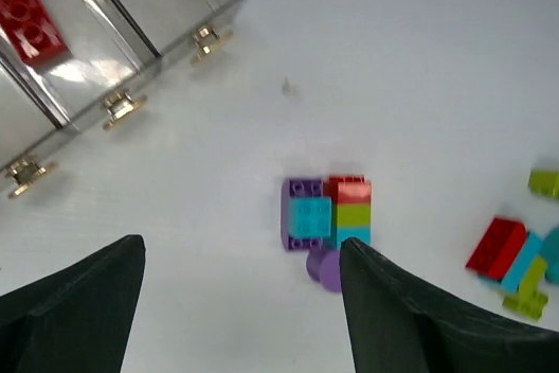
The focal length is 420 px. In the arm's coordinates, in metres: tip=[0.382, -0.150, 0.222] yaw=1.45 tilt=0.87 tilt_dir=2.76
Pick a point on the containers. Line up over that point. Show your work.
Containers: pixel (78, 53)
Where the gripper would land: (177, 206)
Offset right in the picture: about -0.075 m
Offset up in the picture: about 0.119 m
Picture right, in the arm's axes = (cos(yaw), sin(yaw)) = (cos(1.45), sin(1.45)) = (0.121, 0.993)
Picture up, in the arm's axes = (-sin(yaw), cos(yaw)) = (-0.993, 0.121)
Move = offset right * picture right + offset up * picture up = -0.075 * (0.121, 0.993) + 0.119 * (-0.993, 0.121) = (-0.127, -0.060) m
Goal = tip + move = (0.382, -0.150) + (-0.127, -0.060) = (0.255, -0.210) m
Distance to move = sqrt((-0.127)^2 + (-0.060)^2) = 0.140 m
Lined up already (within 0.02 m)? 0.140 >= 0.02, so no
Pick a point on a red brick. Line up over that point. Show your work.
Red brick: pixel (497, 246)
Where the gripper would land: (177, 206)
Offset right in the picture: about 0.305 m
Offset up in the picture: about -0.043 m
Picture right, in the arm's axes = (cos(yaw), sin(yaw)) = (cos(1.45), sin(1.45)) = (0.121, 0.993)
Picture up, in the arm's axes = (-sin(yaw), cos(yaw)) = (-0.993, 0.121)
Move = offset right * picture right + offset up * picture up = 0.305 * (0.121, 0.993) + (-0.043) * (-0.993, 0.121) = (0.080, 0.298) m
Goal = tip + move = (0.382, -0.150) + (0.080, 0.298) = (0.462, 0.148) m
Distance to move = sqrt(0.080^2 + 0.298^2) = 0.309 m
Lined up already (within 0.02 m)? 0.309 >= 0.02, so no
